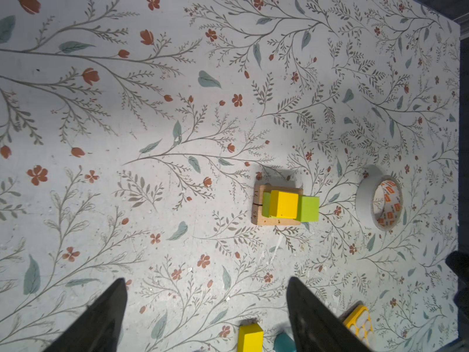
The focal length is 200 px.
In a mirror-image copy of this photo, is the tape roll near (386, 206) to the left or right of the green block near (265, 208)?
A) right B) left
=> B
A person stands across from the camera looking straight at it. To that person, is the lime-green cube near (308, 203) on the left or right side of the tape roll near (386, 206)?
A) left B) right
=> B
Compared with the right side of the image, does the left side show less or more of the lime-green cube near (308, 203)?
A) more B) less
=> B
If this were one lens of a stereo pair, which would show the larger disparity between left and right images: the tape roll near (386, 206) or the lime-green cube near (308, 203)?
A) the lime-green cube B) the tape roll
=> A
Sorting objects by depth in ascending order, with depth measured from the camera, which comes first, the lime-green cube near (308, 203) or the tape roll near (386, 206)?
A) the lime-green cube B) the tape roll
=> A
